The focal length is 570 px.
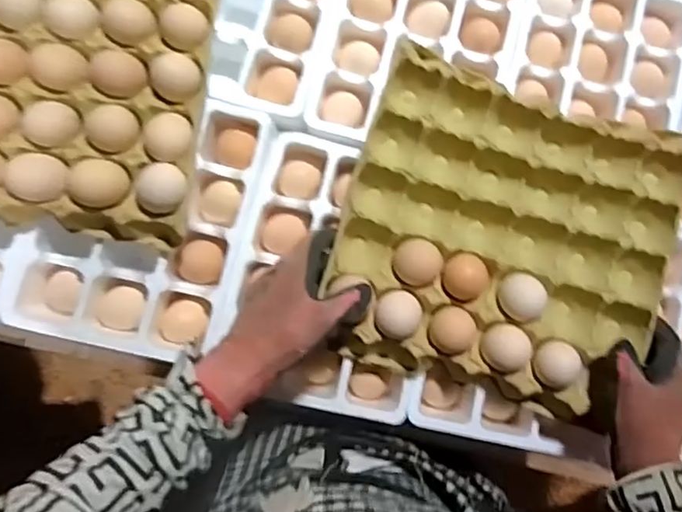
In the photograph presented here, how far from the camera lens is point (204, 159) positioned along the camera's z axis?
559 millimetres

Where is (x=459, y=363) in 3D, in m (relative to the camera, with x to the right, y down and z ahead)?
(0.108, 0.092, 0.510)

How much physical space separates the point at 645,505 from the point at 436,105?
36.8 centimetres

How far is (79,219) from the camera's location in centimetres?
51.9

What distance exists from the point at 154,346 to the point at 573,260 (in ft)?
1.312

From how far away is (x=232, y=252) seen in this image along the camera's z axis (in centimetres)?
54.5

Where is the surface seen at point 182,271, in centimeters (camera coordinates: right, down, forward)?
(-14.5, 1.1, 56.7)

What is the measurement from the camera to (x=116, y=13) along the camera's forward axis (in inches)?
20.10

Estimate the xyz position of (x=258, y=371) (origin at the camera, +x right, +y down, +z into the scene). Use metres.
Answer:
(-0.054, 0.078, 0.421)

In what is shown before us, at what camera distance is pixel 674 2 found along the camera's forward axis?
551 millimetres

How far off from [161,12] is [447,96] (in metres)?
0.269

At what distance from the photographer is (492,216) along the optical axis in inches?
20.36

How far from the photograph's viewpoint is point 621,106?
0.542 metres

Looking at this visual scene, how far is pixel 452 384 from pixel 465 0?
380 mm

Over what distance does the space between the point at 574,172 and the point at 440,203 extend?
0.127 m

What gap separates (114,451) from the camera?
1.277ft

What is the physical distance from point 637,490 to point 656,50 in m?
0.431

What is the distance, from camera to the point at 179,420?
0.396m
